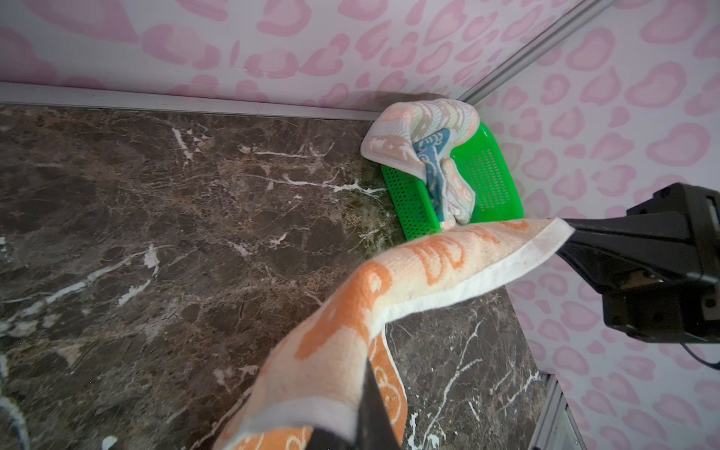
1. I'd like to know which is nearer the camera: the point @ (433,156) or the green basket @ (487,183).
the point @ (433,156)
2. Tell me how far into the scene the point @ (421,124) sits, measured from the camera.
around 46 cm
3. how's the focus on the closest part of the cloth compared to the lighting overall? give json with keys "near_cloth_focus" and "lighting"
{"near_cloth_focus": "a bit soft", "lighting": "fairly dim and even"}
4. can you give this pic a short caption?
grippers holding up an orange and cream towel
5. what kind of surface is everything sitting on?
dark brown marble-look surface with white veins
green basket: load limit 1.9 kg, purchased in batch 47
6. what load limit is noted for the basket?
the basket's load limit is noted as 1.9 kg.
